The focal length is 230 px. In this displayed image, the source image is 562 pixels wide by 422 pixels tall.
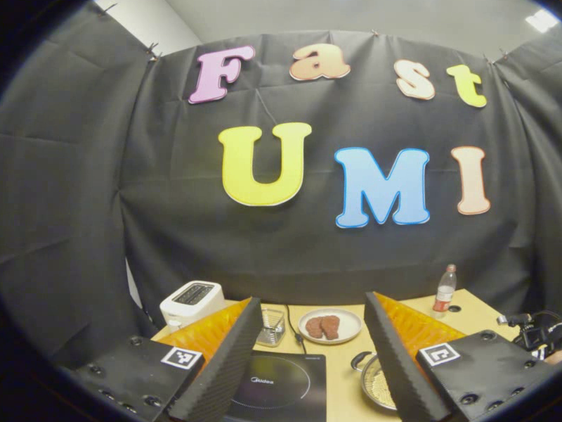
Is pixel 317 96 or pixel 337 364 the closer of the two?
pixel 337 364

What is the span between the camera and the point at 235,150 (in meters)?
0.81

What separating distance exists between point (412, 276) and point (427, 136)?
63.7 centimetres

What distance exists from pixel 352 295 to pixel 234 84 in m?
1.10

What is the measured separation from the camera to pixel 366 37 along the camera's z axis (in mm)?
686

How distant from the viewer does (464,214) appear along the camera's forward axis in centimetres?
68.4

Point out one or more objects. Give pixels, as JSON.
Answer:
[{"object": "black induction cooktop", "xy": [278, 398]}]

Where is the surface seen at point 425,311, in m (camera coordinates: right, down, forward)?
(0.525, 0.441, 0.637)

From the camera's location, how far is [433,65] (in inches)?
25.13

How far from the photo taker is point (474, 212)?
2.216 feet

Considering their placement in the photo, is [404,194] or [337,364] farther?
[404,194]

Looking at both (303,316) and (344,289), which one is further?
(344,289)

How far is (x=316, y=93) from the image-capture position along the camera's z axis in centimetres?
74.9

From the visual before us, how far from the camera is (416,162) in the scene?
0.70 meters

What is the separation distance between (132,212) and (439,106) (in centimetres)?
146.1

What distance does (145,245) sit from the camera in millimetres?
913

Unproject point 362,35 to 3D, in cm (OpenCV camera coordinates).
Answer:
(35.1, -93.5, 68.7)

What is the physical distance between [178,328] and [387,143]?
0.99m
